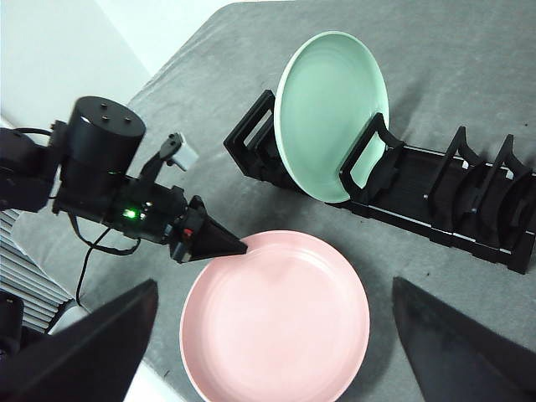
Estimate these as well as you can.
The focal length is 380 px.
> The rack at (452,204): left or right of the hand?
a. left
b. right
b. right
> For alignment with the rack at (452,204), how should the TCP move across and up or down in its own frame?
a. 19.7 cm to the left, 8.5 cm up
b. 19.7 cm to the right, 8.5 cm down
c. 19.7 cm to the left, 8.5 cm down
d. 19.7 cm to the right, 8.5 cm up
b. 19.7 cm to the right, 8.5 cm down
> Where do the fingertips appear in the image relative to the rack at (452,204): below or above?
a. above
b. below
b. below
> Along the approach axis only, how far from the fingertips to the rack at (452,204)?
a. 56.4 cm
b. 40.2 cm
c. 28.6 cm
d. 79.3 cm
c. 28.6 cm
